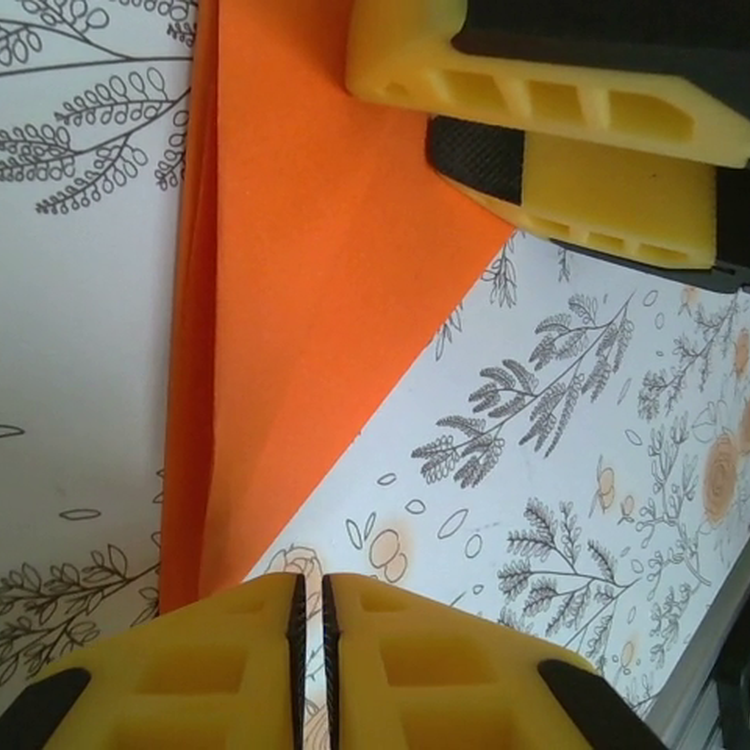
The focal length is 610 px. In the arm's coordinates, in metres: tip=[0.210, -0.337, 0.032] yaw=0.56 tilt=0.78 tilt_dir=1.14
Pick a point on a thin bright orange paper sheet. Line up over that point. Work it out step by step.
Thin bright orange paper sheet: at (332, 250)
Going straight down, the gripper lands at: (254, 569)
Offset right in the picture ~ 0.016 m
Offset up in the picture ~ 0.056 m
Picture right, in the arm's axes = (cos(yaw), sin(yaw)) = (cos(0.56), sin(0.56)) = (0.847, 0.531)
Picture up, in the arm's axes = (-sin(yaw), cos(yaw)) = (-0.531, 0.847)
Move = offset right * picture right + offset up * picture up = 0.016 * (0.847, 0.531) + 0.056 * (-0.531, 0.847) = (-0.016, 0.056) m
New position = tip + move = (0.210, -0.337) + (-0.016, 0.056) = (0.194, -0.281) m
Distance to move = sqrt((-0.016)**2 + 0.056**2) = 0.058 m
Lined up before the move (within 0.02 m)? 0.058 >= 0.02, so no
